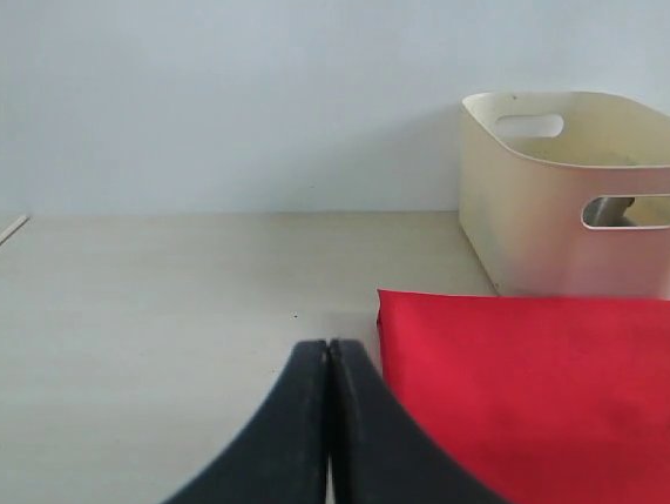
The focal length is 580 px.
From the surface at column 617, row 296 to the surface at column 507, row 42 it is 28.9 cm.
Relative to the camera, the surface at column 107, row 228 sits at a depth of 66.3 cm.
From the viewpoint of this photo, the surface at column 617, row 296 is 50.7 cm away.
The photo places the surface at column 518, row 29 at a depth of 61.0 cm.
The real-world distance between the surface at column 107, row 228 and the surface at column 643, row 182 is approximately 54.3 cm.
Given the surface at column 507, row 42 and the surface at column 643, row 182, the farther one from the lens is the surface at column 507, row 42.
